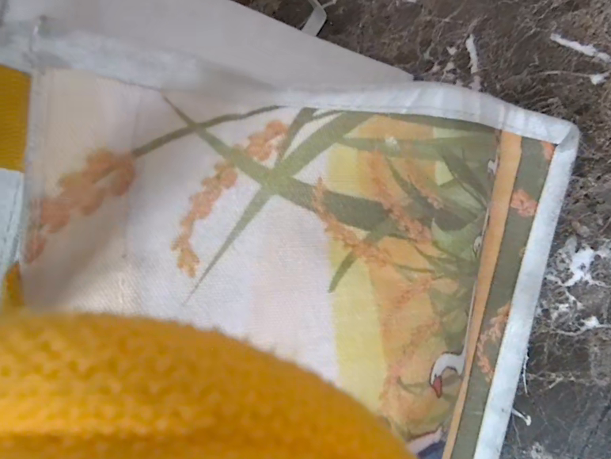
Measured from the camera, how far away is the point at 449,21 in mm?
355

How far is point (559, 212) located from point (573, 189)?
0.02 metres

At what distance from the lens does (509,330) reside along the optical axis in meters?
0.29

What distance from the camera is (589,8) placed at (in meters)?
0.31

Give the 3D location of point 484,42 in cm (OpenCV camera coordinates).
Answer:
(12.4, -12.0, 34.2)

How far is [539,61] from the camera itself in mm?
325

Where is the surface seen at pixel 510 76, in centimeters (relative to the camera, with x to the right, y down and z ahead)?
(13.8, -9.6, 33.2)

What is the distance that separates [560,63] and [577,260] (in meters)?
0.12

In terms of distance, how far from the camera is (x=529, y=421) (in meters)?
0.30

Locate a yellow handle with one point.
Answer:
[124,392]

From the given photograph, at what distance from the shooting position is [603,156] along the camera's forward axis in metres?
0.30

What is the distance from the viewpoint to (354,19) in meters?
0.39

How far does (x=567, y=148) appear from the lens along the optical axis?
29.3 cm
